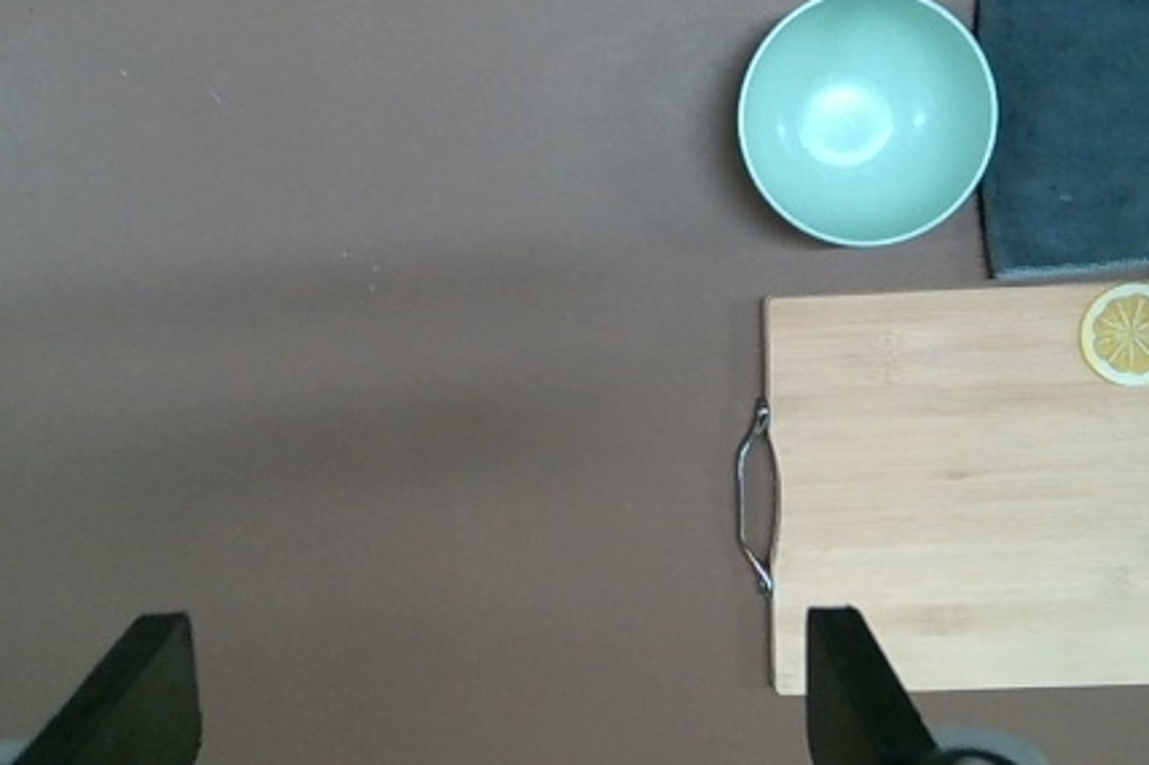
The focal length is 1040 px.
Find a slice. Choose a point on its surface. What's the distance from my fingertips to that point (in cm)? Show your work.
Where the fingertips would meet: at (504, 626), depth ≈ 16.4 cm
Slice: at (1136, 326), depth ≈ 57.9 cm
Ahead = object depth - fingertip depth = 57.9 - 16.4 = 41.5 cm
Right of the fingertips ≈ 32.7 cm
Down from the fingertips ≈ -1.6 cm
Straight-line distance = sqrt(ahead^2 + right^2 + down^2) = sqrt(41.5^2 + 32.7^2 + (-1.6)^2) = 52.9 cm
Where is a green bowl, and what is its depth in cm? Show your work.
Position in the image: (868, 97)
Edges: (739, 116), (997, 116)
Span in pixels = 997 - 739 = 258 px
True span ≈ 13.3 cm
Depth = focal length * true span / span in pixels = 1040 * 13.3 / 258 = 53.6 cm
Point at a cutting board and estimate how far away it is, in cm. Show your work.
Position in the image: (986, 497)
Edges: (1052, 287), (1064, 686)
Span in pixels = sqrt((1064 - 1052)^2 + (686 - 287)^2) = 399 px
True span ≈ 23.6 cm
Depth = focal length * true span / span in pixels = 1040 * 23.6 / 399 = 61.5 cm
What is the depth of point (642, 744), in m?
0.624
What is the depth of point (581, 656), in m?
0.620
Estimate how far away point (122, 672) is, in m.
0.129
